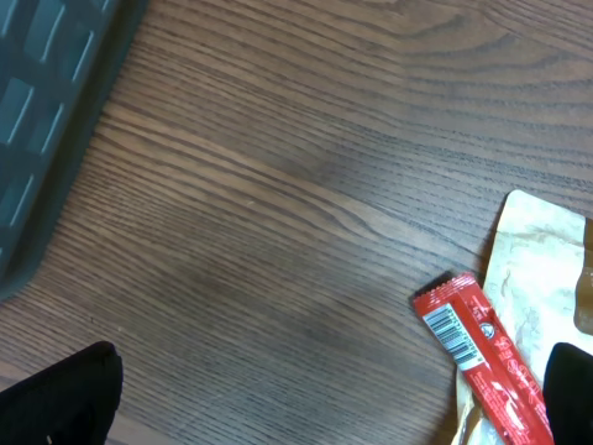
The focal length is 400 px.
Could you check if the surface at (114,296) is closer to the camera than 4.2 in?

no

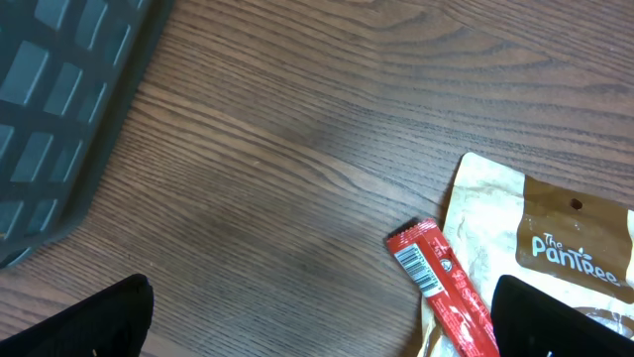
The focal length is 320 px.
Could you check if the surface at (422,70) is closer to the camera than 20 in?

yes

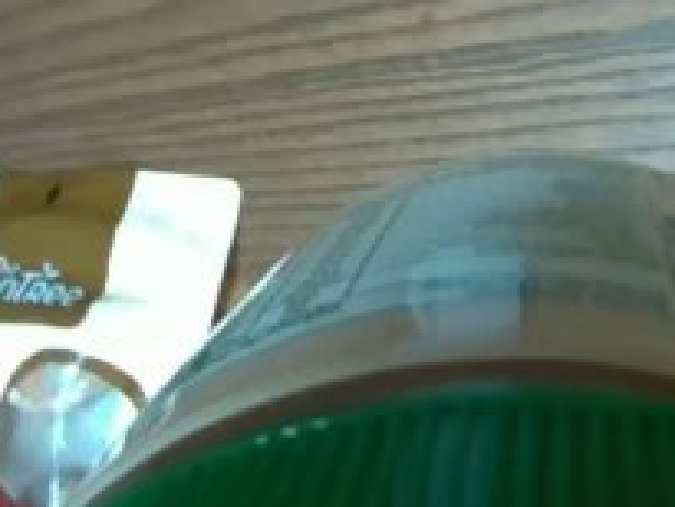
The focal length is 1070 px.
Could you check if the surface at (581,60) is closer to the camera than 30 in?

yes

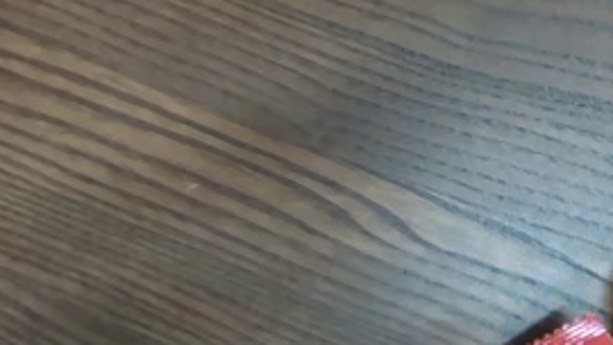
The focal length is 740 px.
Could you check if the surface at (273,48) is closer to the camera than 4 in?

no

